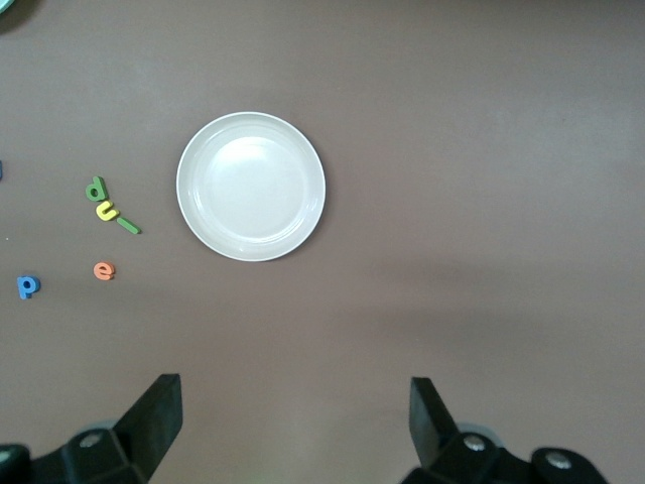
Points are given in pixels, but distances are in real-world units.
### How far is the point at (256,380) from the point at (69,318)?
Around 29.5 cm.

### Camera-to-point at (293,108) range?
52.5 cm, roughly.

### Q: distance between the point at (293,108) and the point at (40,269)?
Just about 43.3 cm.

### How far back from the lens is the point at (256,380)?
That's 60.2 cm.

### Find the distance between the point at (208,30) and the point at (256,325).
I'd say 41.1 cm.

### Could you figure out which of the point at (69,318) and the point at (72,466) is farther away?
I'd go with the point at (69,318).

### What's the depth of the point at (256,325) in this frame?
About 58.4 cm.

